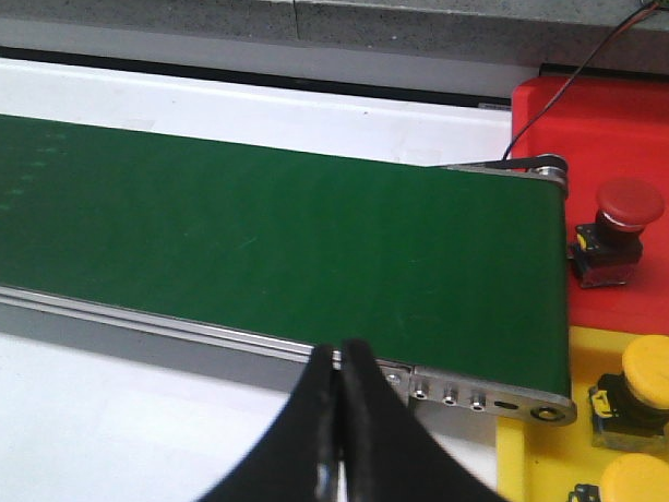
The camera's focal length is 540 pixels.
camera proximity pixel x=237, y=402 vs pixel x=142, y=68 ... Pixel x=237, y=402.
